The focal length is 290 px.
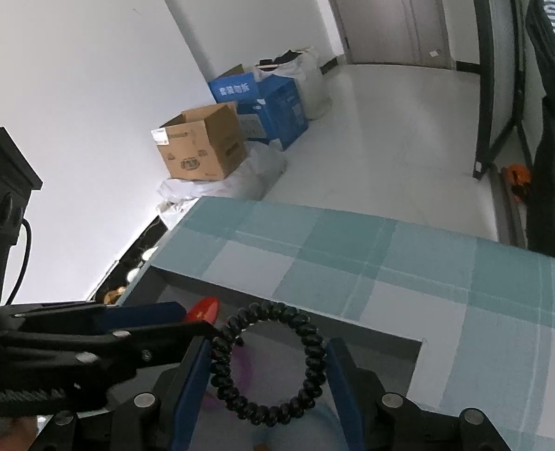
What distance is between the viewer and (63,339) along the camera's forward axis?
3.21 inches

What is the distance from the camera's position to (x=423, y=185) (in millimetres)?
849

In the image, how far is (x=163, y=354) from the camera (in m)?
0.105

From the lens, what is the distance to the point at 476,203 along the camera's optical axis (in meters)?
0.728

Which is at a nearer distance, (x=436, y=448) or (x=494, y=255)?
(x=436, y=448)

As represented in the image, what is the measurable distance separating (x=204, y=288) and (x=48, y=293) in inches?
37.25

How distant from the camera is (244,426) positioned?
143mm

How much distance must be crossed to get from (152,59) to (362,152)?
88.2 cm

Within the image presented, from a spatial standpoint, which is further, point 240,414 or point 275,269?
point 275,269

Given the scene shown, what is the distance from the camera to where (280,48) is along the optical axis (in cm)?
150.0

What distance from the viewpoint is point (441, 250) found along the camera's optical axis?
198 millimetres

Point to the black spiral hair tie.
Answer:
(270, 362)

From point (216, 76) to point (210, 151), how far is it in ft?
1.864

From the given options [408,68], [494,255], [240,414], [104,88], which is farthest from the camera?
[408,68]

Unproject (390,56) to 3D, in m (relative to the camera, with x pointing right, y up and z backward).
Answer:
(0.864, 1.351, -1.831)

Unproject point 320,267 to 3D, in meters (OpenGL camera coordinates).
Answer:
(0.034, -0.033, -0.223)

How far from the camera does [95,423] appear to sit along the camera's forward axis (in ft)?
0.181

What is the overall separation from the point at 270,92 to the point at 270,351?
1096mm
